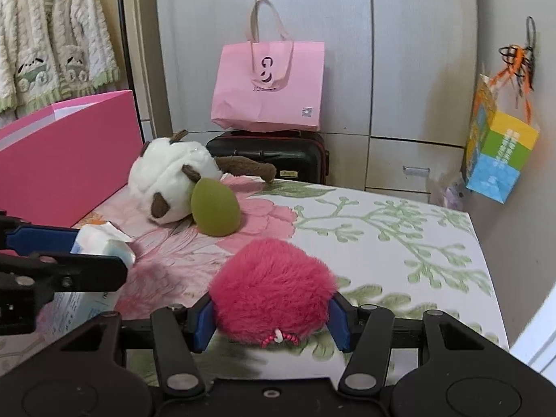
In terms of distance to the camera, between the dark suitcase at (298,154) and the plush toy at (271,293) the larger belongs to the dark suitcase.
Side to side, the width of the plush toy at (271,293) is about 5.1 cm.
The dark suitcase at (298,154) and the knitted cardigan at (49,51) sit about 93.9 cm from each other.
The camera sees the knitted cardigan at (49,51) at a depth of 69.1 cm.
